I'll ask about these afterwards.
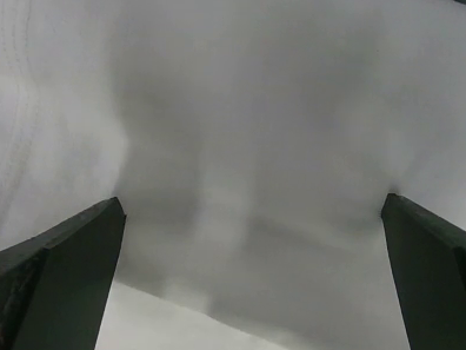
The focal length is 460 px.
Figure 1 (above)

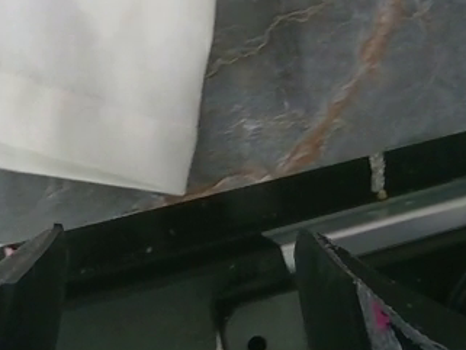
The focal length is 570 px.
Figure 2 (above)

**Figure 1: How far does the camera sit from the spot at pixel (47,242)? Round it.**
11 cm

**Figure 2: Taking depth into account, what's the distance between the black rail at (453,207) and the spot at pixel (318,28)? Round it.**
8 cm

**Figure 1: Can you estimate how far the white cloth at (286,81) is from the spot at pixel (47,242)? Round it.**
8 cm

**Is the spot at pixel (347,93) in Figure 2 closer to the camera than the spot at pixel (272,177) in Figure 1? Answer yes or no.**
no

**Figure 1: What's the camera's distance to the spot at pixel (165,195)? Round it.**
15 cm

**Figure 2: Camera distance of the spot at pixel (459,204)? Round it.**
20 cm

